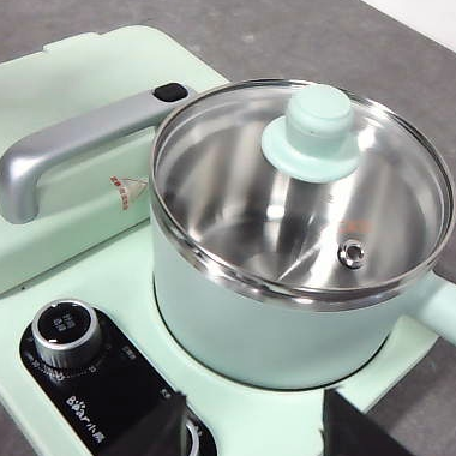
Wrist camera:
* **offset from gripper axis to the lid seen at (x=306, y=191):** Right: 2.6 cm; up: 1.6 cm.
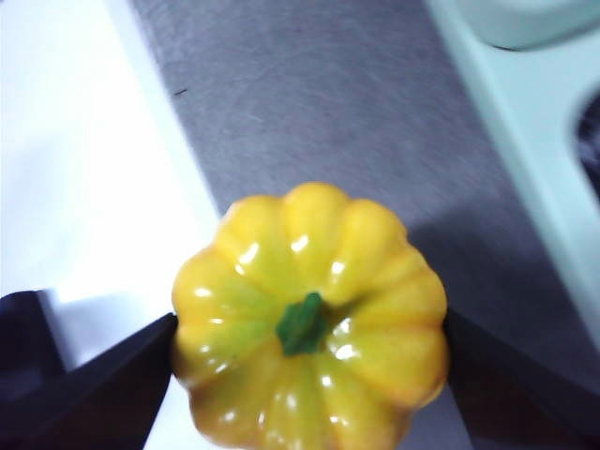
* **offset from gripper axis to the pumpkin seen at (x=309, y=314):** Left: 0.0 cm; up: 1.6 cm.
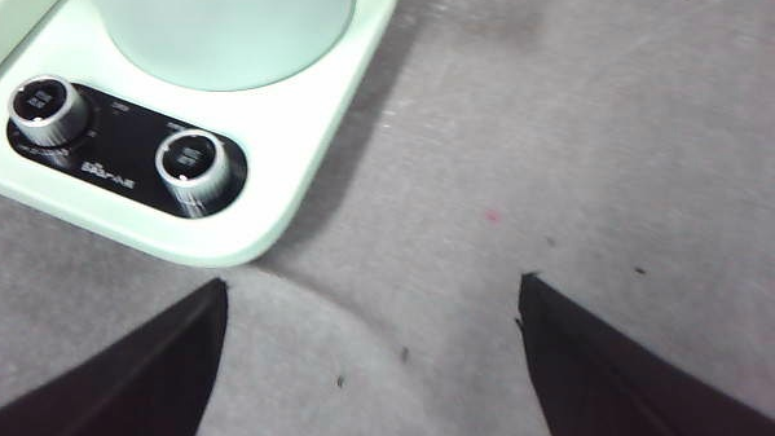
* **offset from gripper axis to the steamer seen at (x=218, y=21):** Left: 7.4 cm; up: 3.1 cm.
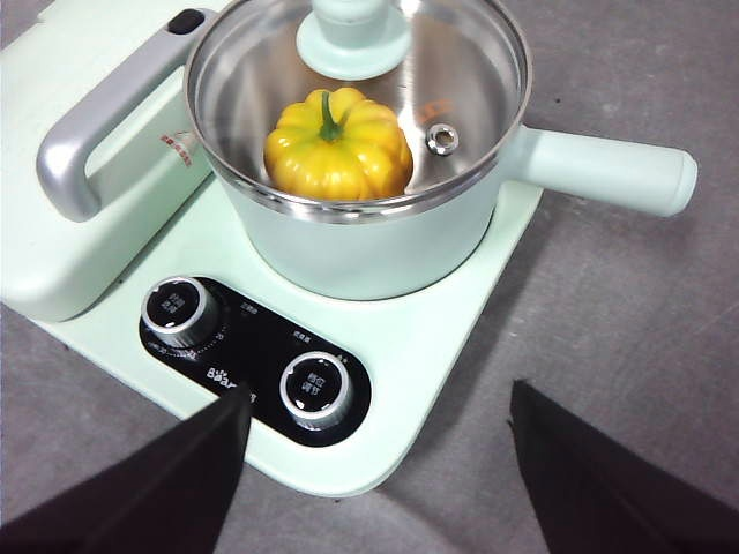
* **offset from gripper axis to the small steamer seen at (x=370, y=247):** Left: 0.4 cm; up: 0.0 cm.
